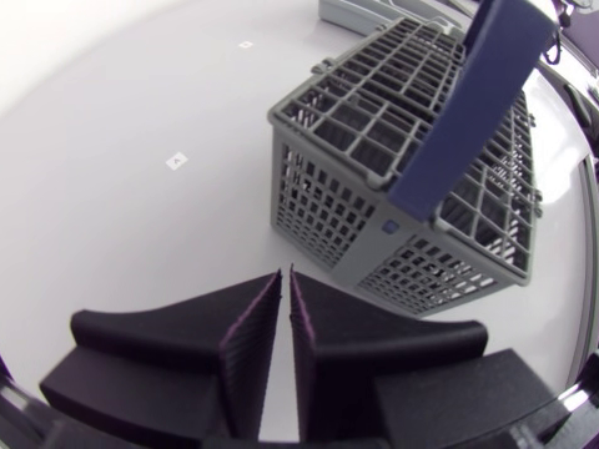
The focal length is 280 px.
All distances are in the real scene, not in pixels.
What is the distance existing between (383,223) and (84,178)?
27.9 cm

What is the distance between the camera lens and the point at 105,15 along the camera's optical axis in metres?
0.32

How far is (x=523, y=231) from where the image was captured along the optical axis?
0.12 meters

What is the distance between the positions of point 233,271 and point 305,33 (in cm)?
39.3

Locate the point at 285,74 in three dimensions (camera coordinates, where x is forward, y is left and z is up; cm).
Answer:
(32.2, 1.8, 19.0)

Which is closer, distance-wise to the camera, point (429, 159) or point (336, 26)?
point (429, 159)

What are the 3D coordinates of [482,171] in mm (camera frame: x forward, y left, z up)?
(125, -96, 26)

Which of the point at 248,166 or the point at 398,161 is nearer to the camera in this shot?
the point at 398,161

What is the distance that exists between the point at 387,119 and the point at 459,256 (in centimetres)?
7.6

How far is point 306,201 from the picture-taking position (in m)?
0.16

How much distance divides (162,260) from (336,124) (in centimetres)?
16.7

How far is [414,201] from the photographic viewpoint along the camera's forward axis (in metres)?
0.10

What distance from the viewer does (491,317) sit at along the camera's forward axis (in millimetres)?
211

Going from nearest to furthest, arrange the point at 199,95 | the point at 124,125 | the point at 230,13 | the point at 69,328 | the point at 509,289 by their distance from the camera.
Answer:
the point at 69,328
the point at 509,289
the point at 124,125
the point at 199,95
the point at 230,13

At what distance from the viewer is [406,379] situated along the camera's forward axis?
39 mm

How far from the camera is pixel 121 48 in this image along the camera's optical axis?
33.5cm

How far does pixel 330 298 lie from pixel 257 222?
0.524ft

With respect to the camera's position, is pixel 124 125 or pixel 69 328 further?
pixel 124 125

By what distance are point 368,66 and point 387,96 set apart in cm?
2.6

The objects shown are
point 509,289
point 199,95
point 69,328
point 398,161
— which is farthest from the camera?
point 199,95

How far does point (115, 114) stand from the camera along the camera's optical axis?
26.6 centimetres

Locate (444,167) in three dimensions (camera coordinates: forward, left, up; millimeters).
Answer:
(86, -50, 19)

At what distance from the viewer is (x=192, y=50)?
1.100 feet
